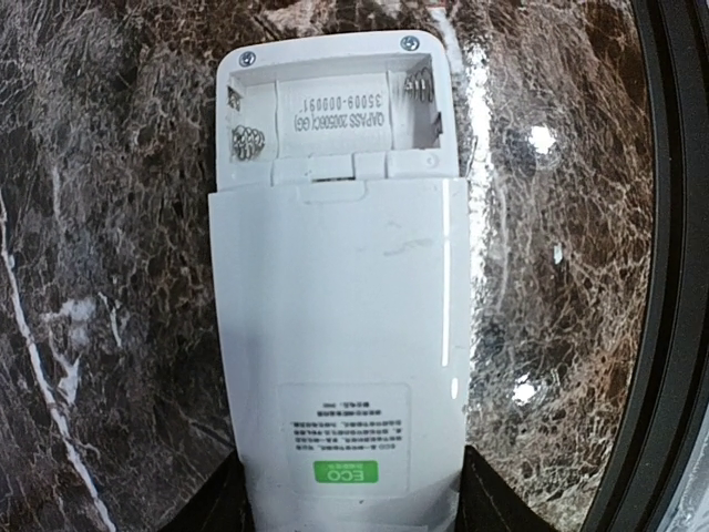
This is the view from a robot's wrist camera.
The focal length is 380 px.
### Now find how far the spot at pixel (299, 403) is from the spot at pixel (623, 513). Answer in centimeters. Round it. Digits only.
16

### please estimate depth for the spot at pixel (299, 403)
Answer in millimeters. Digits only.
78

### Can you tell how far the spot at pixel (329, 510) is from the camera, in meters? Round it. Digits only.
0.08

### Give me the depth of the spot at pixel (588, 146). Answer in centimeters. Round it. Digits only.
10

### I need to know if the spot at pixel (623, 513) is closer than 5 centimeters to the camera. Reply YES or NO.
NO.

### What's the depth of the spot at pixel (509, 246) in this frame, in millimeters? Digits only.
103

